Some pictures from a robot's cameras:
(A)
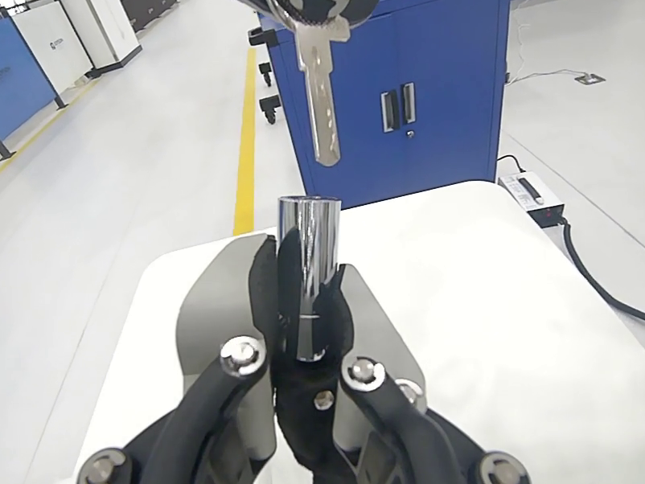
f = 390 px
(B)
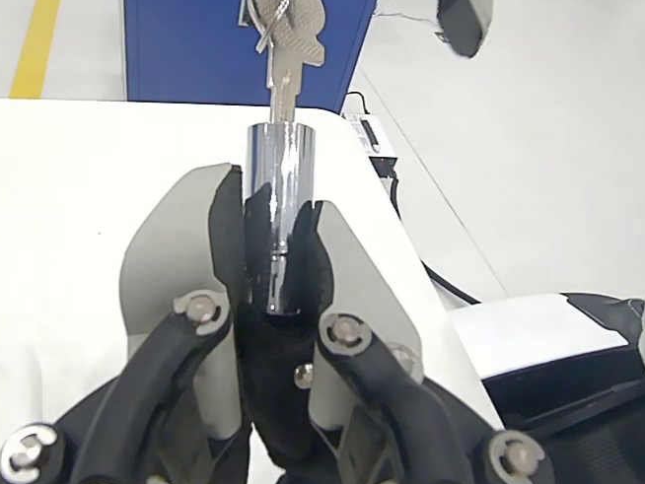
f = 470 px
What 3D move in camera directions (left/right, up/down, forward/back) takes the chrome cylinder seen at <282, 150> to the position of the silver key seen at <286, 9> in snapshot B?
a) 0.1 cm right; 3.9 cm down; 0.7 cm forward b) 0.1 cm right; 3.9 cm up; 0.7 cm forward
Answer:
b
